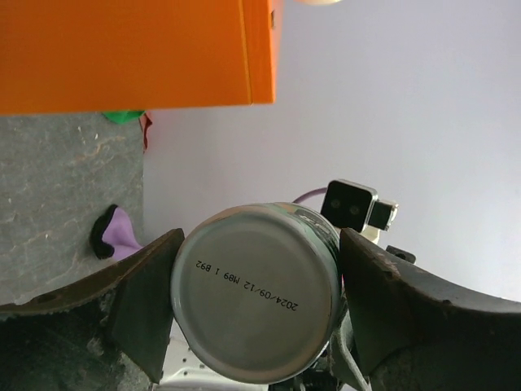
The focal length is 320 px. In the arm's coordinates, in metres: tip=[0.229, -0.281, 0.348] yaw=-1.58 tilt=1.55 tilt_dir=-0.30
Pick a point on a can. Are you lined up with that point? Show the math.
Can: at (256, 293)
Going straight down, the gripper lands: left of the picture
Gap right in the picture ≈ -0.028 m, ignoring height (the point only appears right of the landing spot because of the viewpoint)
Gap up in the picture ≈ -0.029 m
Picture right, in the arm's axes = (cos(yaw), sin(yaw)) = (cos(-1.58), sin(-1.58)) = (-0.009, -1.000)
Picture up, in the arm's axes = (-sin(yaw), cos(yaw)) = (1.000, -0.009)
Move = gap right × picture right + gap up × picture up = -0.028 × (-0.009, -1.000) + (-0.029) × (1.000, -0.009) = (-0.029, 0.028) m
Goal = tip + move = (0.229, -0.281) + (-0.029, 0.028) = (0.200, -0.253) m
Length of the move = √((-0.029)² + 0.028²) = 0.040 m
Lined up (within 0.02 m)? 0.040 ≥ 0.02, so no
